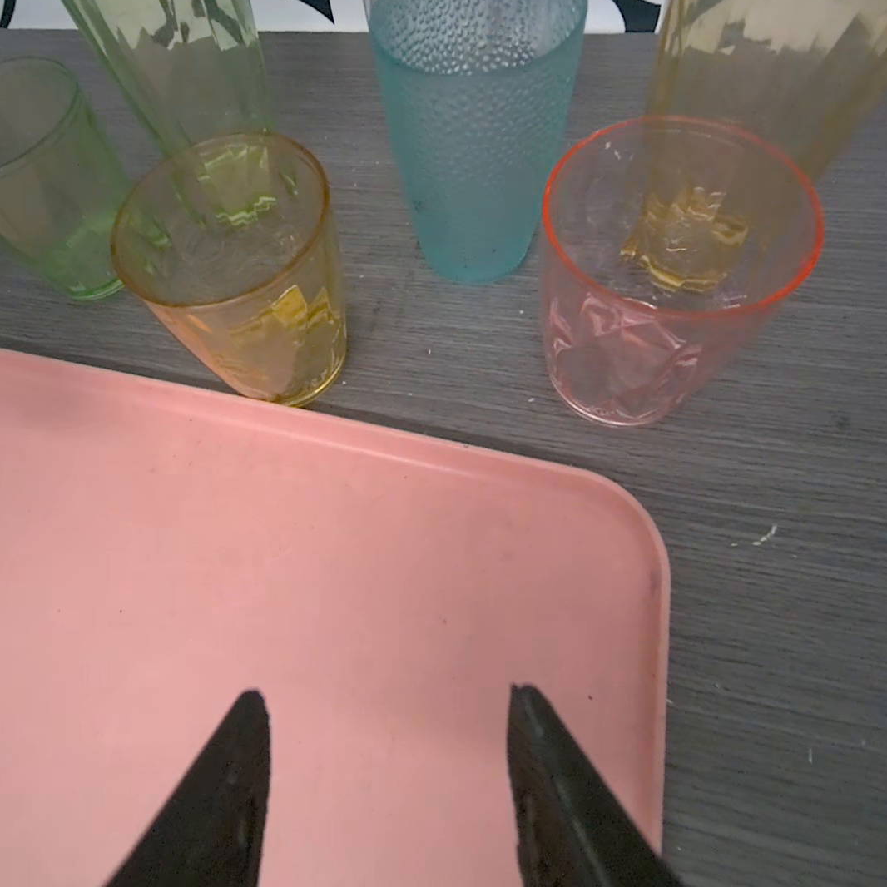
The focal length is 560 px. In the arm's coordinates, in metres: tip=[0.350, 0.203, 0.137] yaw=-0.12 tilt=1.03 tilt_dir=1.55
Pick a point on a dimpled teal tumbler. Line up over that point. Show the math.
Dimpled teal tumbler: pixel (478, 22)
Going straight down, the gripper lands at: (448, 738)
Gap right in the image ≈ 0.036 m
Gap up in the image ≈ 0.241 m
Image right, in the arm's axes = (cos(yaw), sin(yaw)) = (cos(-0.12), sin(-0.12)) = (0.993, -0.120)
Image up, in the arm's axes = (-sin(yaw), cos(yaw)) = (0.120, 0.993)
Move = gap right · image right + gap up · image up = 0.036 · (0.993, -0.120) + 0.241 · (0.120, 0.993) = (0.065, 0.235) m
Goal = tip + move = (0.350, 0.203) + (0.065, 0.235) = (0.415, 0.438) m
Length of the move = √(0.065² + 0.235²) = 0.244 m
Already lined up (within 0.02 m)? 0.244 ≥ 0.02, so no
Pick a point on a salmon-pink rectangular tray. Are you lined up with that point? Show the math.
Salmon-pink rectangular tray: pixel (72, 548)
Going straight down, the gripper lands at: (448, 738)
Gap right in the image ≈ -0.162 m
Gap up in the image ≈ 0.071 m
Image right, in the arm's axes = (cos(yaw), sin(yaw)) = (cos(-0.12), sin(-0.12)) = (0.993, -0.120)
Image up, in the arm's axes = (-sin(yaw), cos(yaw)) = (0.120, 0.993)
Move = gap right · image right + gap up · image up = -0.162 · (0.993, -0.120) + 0.071 · (0.120, 0.993) = (-0.152, 0.090) m
Goal = tip + move = (0.350, 0.203) + (-0.152, 0.090) = (0.198, 0.293) m
Length of the move = √((-0.152)² + 0.090²) = 0.177 m
Lined up (within 0.02 m)? 0.177 ≥ 0.02, so no
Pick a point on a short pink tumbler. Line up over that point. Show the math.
Short pink tumbler: pixel (633, 316)
Going straight down, the gripper lands at: (448, 738)
Gap right in the image ≈ 0.070 m
Gap up in the image ≈ 0.099 m
Image right, in the arm's axes = (cos(yaw), sin(yaw)) = (cos(-0.12), sin(-0.12)) = (0.993, -0.120)
Image up, in the arm's axes = (-sin(yaw), cos(yaw)) = (0.120, 0.993)
Move = gap right · image right + gap up · image up = 0.070 · (0.993, -0.120) + 0.099 · (0.120, 0.993) = (0.081, 0.090) m
Goal = tip + move = (0.350, 0.203) + (0.081, 0.090) = (0.431, 0.293) m
Length of the move = √(0.081² + 0.090²) = 0.121 m
Already lined up (within 0.02 m)? 0.121 ≥ 0.02, so no
